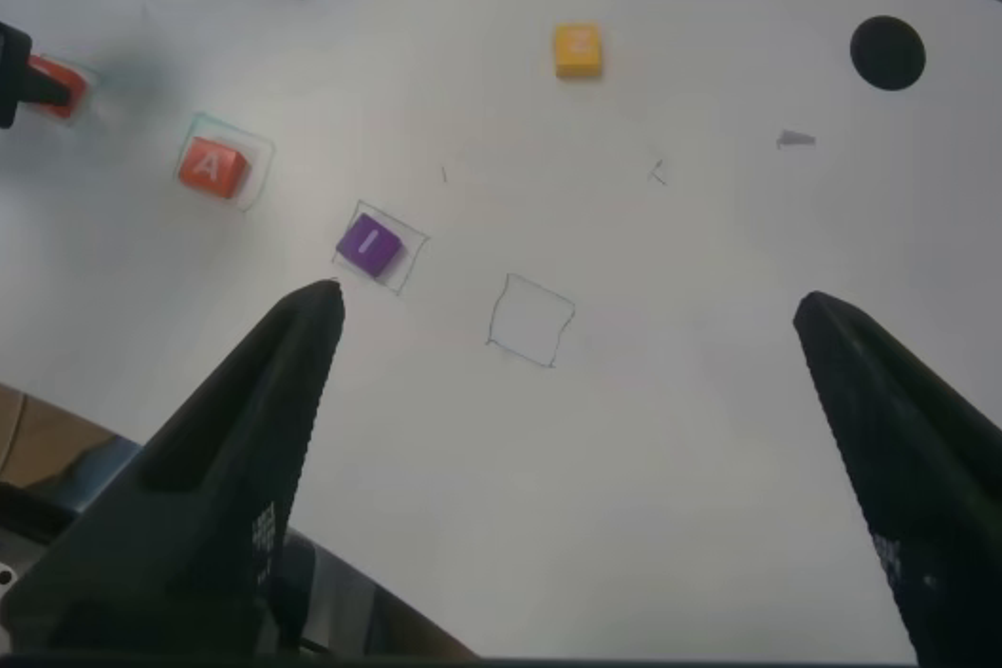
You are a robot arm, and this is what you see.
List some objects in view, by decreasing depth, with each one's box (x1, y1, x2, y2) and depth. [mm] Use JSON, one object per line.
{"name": "yellow letter block", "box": [554, 23, 602, 78], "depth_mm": 418}
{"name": "purple letter block", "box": [338, 214, 402, 277], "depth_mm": 392}

